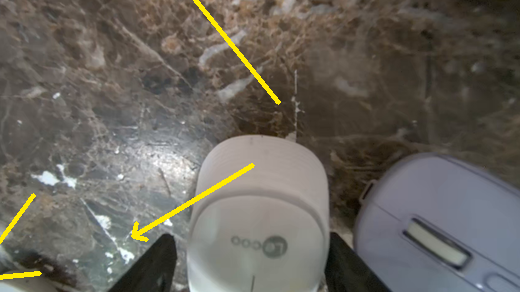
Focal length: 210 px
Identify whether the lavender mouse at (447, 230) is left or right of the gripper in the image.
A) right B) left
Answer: A)
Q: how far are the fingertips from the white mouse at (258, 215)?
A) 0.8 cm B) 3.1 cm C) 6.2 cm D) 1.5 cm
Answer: B)
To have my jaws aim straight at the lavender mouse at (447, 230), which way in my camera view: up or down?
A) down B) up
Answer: B)
